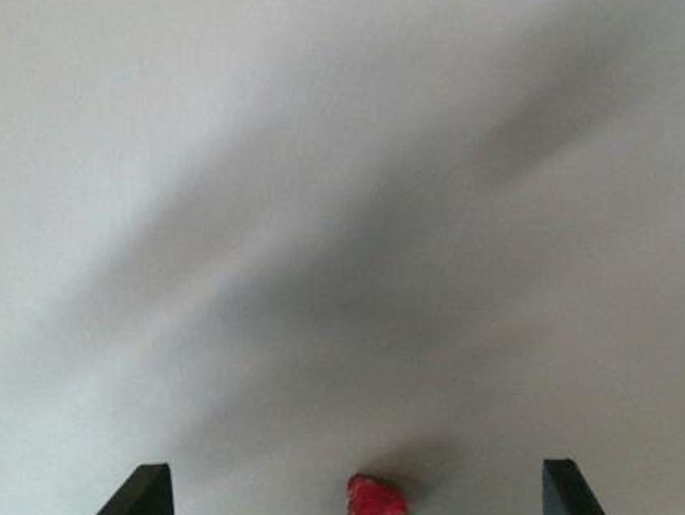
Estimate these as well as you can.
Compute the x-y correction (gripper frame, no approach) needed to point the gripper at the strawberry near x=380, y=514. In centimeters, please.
Right by 0.3 cm, then down by 8.3 cm
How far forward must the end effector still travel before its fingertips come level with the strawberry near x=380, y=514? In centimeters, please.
12.2 cm
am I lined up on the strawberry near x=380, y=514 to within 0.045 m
No
